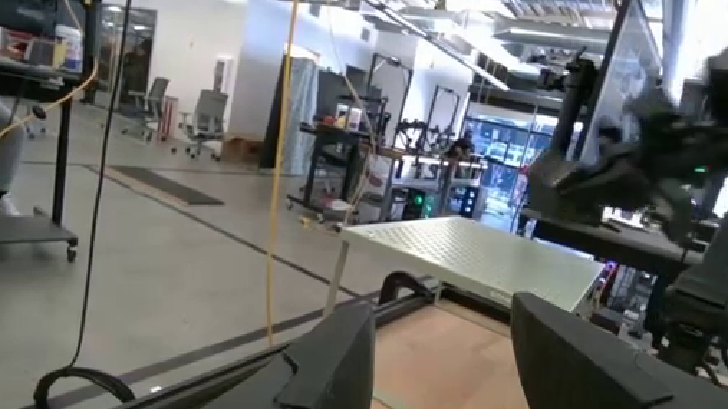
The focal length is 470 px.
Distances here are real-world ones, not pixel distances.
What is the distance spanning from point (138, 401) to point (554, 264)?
1.443 feet

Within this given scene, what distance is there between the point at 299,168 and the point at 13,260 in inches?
111.61

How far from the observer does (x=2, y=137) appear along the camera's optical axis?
2300 millimetres

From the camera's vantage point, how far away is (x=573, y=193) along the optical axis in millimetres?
497

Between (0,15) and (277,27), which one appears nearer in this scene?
(0,15)

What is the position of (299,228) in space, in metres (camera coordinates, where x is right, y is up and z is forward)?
(-0.593, -0.233, 4.386)

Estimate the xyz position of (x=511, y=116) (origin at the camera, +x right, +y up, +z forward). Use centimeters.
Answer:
(157.3, 92.5, 488.7)

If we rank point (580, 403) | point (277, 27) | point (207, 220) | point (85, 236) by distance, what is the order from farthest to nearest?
point (277, 27), point (207, 220), point (85, 236), point (580, 403)

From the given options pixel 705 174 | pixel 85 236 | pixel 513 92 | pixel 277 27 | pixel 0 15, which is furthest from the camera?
pixel 277 27

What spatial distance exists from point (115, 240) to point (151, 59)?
135.61 inches

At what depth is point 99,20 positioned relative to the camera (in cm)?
232.1

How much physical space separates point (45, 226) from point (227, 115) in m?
3.327

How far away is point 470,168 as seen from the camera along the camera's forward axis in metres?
4.817

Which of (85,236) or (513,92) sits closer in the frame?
(85,236)

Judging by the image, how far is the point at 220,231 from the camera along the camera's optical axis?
3681mm

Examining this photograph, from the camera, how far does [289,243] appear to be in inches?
152.23

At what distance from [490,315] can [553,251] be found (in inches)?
7.62

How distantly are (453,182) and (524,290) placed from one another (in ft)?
14.777

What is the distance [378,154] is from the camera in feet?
15.154

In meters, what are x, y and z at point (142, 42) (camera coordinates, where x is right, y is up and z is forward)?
(-2.586, 1.899, 5.729)

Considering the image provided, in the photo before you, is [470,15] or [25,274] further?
[470,15]

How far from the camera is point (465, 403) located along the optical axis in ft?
1.567

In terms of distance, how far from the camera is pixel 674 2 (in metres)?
2.938
